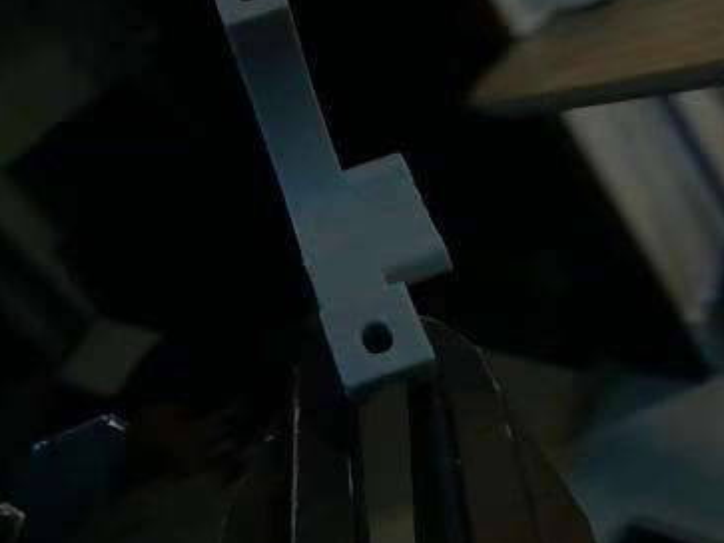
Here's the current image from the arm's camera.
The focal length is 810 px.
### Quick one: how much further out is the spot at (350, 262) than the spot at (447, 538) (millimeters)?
22

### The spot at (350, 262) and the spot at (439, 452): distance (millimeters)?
27

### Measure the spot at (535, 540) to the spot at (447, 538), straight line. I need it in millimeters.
8

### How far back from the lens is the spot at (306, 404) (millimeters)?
89

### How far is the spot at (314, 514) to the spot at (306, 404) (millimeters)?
14

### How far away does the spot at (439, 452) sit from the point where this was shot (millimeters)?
82

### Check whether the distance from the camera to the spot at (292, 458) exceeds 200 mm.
No.

